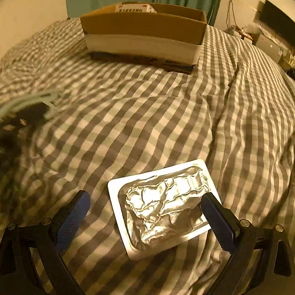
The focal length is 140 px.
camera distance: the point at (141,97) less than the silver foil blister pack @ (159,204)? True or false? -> False
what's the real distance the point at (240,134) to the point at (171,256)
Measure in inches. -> 6.4 inches
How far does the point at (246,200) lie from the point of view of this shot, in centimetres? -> 11.4 centimetres
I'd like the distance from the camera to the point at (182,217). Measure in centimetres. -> 10.1 centimetres
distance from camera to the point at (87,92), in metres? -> 0.178 metres
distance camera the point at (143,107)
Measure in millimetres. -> 156 millimetres
